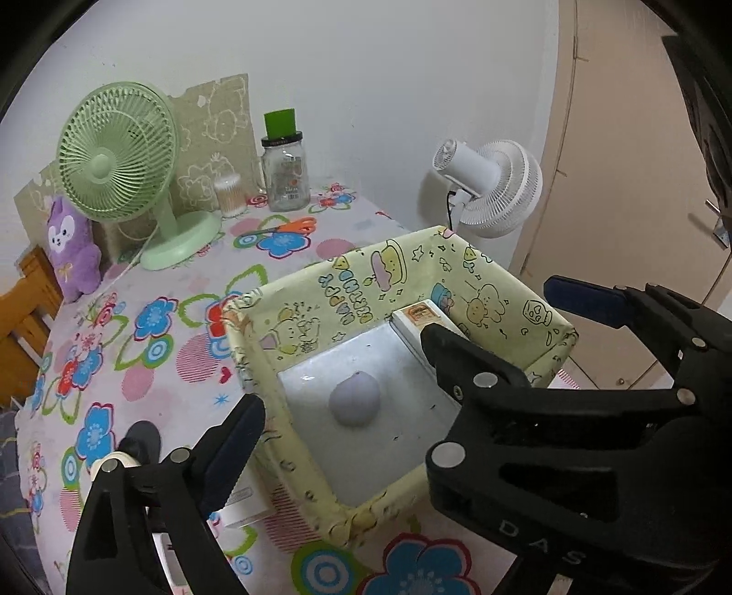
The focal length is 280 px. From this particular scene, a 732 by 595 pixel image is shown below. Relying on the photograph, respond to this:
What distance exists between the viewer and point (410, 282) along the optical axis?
0.25 meters

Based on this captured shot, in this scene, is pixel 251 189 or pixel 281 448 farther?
pixel 251 189

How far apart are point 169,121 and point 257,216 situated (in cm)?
25.8

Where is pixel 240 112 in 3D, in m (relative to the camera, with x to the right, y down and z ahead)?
(-0.254, -0.409, 0.399)

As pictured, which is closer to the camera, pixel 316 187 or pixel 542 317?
pixel 542 317

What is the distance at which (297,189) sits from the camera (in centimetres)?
44.4

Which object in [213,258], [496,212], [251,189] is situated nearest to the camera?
[213,258]

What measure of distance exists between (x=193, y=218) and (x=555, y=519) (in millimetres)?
593

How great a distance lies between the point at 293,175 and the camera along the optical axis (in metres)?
0.43

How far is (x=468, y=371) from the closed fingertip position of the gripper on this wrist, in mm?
58

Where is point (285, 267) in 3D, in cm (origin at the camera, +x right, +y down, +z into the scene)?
(-11.1, -6.8, 35.6)

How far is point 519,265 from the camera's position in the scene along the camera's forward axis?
47.12 inches

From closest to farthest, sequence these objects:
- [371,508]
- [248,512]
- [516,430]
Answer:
[516,430]
[371,508]
[248,512]

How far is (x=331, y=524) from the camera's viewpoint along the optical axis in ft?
0.28

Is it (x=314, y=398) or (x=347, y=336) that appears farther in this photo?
(x=347, y=336)

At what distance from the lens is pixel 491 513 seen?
0.153ft

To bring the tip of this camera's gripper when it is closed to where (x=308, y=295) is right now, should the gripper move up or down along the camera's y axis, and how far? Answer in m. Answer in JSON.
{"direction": "up", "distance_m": 0.052}

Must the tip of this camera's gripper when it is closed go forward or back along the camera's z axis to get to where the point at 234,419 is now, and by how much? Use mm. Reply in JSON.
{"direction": "back", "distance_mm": 39}

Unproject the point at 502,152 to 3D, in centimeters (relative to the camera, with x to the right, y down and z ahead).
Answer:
(34.5, -43.2, 57.6)

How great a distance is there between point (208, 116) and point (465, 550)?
28.05 inches

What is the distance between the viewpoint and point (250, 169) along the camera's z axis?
494mm

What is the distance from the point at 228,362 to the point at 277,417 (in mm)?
159

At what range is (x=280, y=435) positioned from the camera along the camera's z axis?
11.7 cm

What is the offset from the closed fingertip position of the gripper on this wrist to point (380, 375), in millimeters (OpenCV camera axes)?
(10, 13, 106)

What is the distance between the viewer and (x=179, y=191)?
1.435 ft

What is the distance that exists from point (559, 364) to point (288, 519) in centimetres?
21.1

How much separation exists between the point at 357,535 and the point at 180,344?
11.22 inches
